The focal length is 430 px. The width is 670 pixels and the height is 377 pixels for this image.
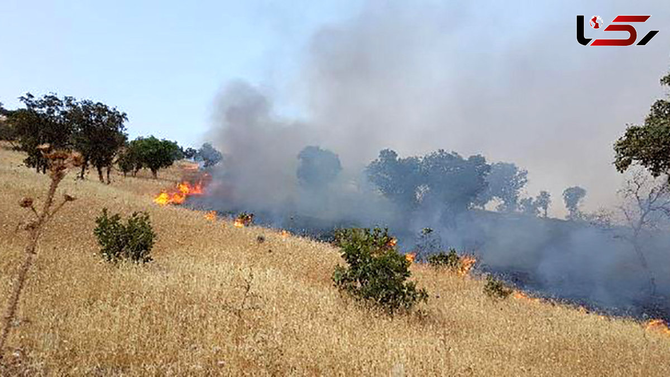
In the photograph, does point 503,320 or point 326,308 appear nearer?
point 326,308

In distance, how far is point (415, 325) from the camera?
8859 mm

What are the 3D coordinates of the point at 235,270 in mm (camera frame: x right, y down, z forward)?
(-2699, 2207, 11547)

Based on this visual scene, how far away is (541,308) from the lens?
14.5m

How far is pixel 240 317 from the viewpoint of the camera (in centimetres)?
694

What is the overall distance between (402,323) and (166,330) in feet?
15.3

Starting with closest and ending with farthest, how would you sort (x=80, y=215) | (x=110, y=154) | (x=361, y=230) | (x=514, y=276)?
1. (x=361, y=230)
2. (x=80, y=215)
3. (x=110, y=154)
4. (x=514, y=276)

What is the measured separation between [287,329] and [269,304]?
5.27ft

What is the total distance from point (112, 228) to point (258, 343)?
7.09 meters

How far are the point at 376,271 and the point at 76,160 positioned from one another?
884 centimetres

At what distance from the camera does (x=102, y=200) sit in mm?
20812

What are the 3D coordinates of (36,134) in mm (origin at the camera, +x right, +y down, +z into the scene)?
(-23576, -4278, 33688)

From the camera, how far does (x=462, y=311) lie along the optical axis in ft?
36.6

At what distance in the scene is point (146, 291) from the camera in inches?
303

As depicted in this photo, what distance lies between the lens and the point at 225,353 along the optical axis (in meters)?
5.46

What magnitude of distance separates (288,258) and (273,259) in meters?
0.64

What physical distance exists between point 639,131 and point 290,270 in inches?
382

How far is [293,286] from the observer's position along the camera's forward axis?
412 inches

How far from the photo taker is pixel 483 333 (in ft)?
29.6

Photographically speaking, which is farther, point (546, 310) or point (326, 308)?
point (546, 310)

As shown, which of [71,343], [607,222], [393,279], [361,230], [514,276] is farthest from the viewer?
[607,222]

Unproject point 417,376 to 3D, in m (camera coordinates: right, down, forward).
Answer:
(1.06, 2.40, 5.45)

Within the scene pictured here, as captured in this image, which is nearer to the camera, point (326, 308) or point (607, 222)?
point (326, 308)
